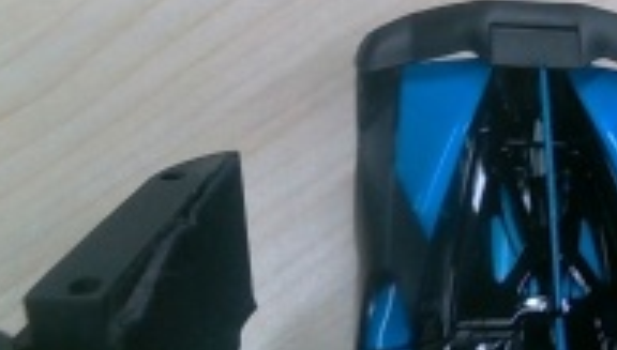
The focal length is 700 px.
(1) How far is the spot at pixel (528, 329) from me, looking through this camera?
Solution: 9.9 centimeters
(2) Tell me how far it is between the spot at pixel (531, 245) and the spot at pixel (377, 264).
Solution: 2.4 centimeters
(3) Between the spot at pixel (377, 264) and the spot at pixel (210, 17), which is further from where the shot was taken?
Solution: The spot at pixel (210, 17)
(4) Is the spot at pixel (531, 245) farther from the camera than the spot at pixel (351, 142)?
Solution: No
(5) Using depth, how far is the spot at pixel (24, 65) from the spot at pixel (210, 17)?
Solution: 4.2 centimeters
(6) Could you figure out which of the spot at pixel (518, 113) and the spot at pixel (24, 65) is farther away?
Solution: The spot at pixel (24, 65)
